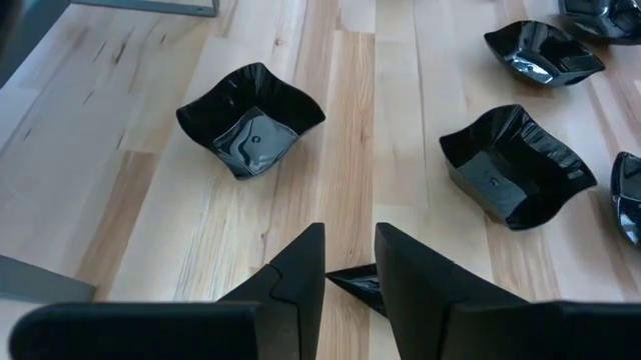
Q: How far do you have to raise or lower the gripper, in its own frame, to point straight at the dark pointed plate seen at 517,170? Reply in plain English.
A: The up/down offset of the dark pointed plate seen at 517,170 from the tool axis, in the end effector's frame, is 2.5 centimeters down.
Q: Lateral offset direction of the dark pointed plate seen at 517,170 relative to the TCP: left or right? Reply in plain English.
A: To reach the dark pointed plate seen at 517,170, the hand has to go right.
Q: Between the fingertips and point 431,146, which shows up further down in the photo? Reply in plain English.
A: The fingertips are further down in the photo.
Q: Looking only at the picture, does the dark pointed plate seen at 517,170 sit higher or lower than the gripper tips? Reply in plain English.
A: The dark pointed plate seen at 517,170 is higher in the picture.
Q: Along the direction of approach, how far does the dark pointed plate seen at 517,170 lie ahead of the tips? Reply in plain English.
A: The forward distance from the fingertips along the gripper's pointing direction to the dark pointed plate seen at 517,170 is 15.5 centimeters.
